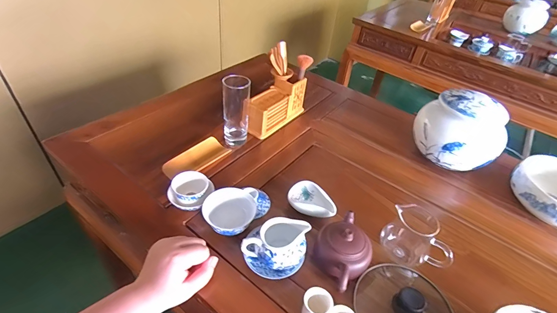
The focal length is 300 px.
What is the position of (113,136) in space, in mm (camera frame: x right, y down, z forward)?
(-399, -48, 726)

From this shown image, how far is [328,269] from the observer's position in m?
0.493

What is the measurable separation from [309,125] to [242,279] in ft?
1.553

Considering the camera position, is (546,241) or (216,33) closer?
(546,241)

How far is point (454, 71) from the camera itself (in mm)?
1476

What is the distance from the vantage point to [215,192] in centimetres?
56.3

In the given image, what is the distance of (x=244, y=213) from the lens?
555 mm

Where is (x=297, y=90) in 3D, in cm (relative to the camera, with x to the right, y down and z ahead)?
(5.1, -18.1, 82.2)

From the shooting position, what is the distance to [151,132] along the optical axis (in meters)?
0.755

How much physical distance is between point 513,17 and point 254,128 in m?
1.748

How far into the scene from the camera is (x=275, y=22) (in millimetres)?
2356

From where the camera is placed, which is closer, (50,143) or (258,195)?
(258,195)

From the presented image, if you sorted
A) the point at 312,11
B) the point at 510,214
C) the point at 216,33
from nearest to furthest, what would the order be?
1. the point at 510,214
2. the point at 216,33
3. the point at 312,11

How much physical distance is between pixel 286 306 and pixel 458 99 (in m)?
0.570

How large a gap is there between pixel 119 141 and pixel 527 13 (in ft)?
6.791

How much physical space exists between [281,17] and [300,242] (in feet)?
7.404

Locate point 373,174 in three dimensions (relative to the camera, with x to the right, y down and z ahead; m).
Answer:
(0.234, 0.043, 0.739)

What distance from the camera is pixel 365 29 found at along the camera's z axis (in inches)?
65.35

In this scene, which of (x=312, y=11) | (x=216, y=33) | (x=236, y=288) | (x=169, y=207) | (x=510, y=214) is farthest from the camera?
(x=312, y=11)

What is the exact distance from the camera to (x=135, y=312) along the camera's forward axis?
427 mm

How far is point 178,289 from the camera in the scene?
44.7 cm

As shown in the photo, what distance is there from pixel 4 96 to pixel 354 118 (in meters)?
1.522

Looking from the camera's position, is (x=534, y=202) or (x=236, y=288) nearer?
(x=236, y=288)
